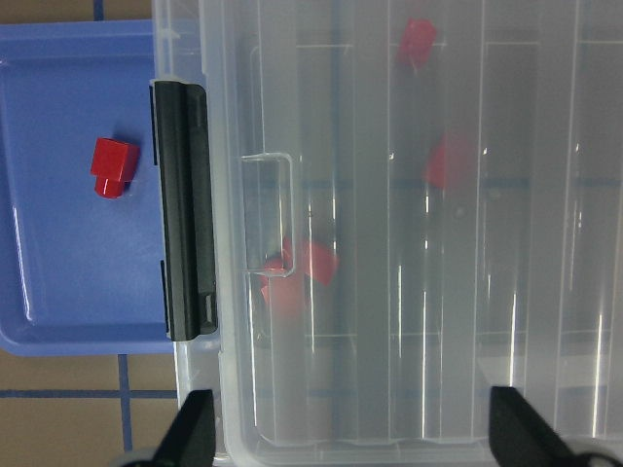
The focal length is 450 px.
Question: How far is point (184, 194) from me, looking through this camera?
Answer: approx. 11.8 inches

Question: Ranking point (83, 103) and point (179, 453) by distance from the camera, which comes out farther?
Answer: point (83, 103)

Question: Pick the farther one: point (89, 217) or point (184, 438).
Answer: point (89, 217)

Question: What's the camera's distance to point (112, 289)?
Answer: approx. 19.0 inches

